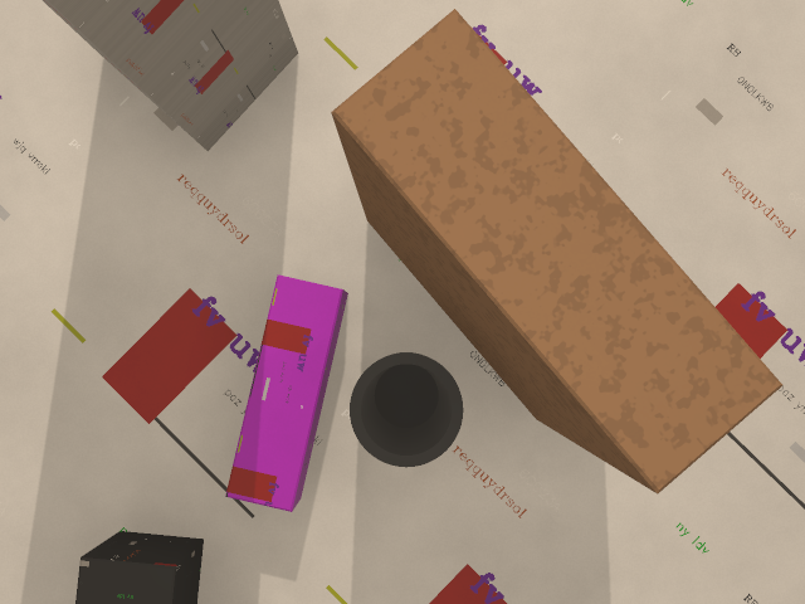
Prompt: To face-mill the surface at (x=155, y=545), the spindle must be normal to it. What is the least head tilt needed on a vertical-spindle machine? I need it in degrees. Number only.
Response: 90

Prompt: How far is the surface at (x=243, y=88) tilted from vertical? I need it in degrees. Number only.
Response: 0

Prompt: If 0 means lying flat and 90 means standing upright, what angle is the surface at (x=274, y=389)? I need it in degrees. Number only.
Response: 0

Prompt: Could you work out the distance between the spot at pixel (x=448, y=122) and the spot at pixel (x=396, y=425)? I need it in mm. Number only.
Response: 187

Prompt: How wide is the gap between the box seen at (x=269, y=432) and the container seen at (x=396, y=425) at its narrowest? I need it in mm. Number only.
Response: 16

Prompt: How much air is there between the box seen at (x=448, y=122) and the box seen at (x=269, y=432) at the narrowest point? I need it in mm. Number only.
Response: 28

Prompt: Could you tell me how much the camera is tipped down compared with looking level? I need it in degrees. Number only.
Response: 87

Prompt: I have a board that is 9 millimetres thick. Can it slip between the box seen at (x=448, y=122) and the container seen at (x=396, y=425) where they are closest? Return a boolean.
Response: true

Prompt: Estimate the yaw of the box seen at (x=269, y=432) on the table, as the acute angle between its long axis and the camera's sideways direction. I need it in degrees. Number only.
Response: 77

